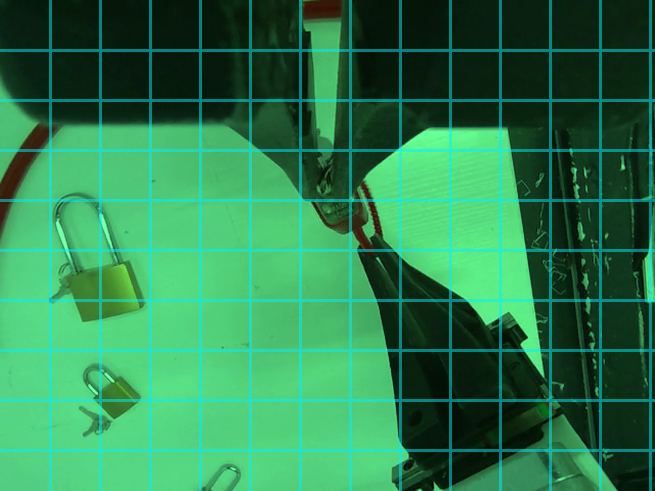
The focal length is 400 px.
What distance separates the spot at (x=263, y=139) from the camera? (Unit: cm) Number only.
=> 8.9
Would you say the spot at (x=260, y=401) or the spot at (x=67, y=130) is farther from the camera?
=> spot at (x=260, y=401)
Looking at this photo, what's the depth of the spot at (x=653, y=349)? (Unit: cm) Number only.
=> 35.8
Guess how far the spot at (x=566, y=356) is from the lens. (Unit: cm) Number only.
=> 38.5
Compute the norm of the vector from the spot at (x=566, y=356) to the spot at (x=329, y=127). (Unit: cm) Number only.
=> 31.5
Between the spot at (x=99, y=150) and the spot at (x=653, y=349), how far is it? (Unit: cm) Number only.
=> 51.9
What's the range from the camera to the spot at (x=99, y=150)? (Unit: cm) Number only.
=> 33.8
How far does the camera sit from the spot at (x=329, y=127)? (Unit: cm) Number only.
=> 32.2
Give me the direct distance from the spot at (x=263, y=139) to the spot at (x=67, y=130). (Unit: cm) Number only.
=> 32.7
